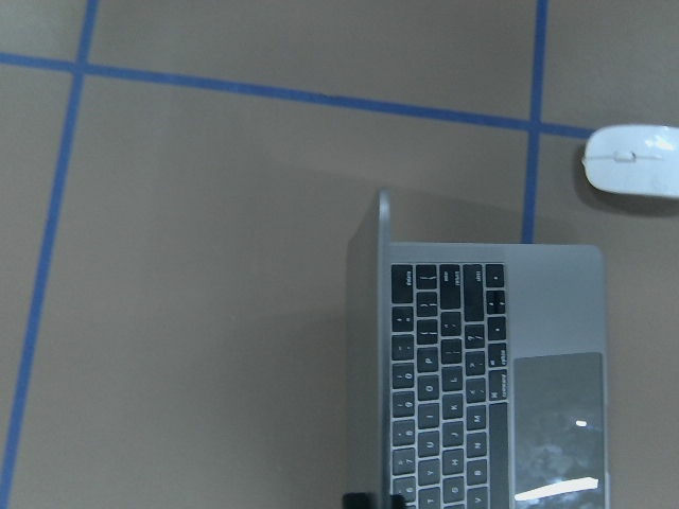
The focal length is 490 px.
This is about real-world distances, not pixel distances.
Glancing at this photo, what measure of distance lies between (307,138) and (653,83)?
0.310 metres

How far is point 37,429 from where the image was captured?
0.393 metres

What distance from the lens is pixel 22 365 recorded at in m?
0.398

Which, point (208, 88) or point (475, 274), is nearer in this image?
point (475, 274)

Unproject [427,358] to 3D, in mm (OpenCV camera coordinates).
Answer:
(67, 78, 375)

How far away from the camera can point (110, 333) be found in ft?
1.319

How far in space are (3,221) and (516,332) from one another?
0.429 metres

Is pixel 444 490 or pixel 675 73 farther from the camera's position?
pixel 675 73

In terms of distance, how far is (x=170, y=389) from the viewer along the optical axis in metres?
0.398

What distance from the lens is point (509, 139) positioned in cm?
42.6

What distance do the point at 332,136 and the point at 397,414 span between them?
0.767 feet

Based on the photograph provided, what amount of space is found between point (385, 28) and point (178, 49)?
0.596 feet

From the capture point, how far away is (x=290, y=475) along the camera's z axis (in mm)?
392

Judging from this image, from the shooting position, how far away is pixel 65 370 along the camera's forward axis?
39.8 centimetres

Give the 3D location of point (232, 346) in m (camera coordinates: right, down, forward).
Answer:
(-0.087, 0.073, 0.403)

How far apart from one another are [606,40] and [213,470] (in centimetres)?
49.8

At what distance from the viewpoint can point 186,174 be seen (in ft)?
1.371

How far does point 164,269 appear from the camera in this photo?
40.9cm

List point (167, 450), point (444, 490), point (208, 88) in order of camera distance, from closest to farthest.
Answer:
point (444, 490) → point (167, 450) → point (208, 88)

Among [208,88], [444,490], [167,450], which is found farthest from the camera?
[208,88]

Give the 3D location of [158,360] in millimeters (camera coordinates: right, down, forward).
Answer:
(-147, 84, 400)

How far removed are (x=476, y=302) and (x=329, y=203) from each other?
14.5cm
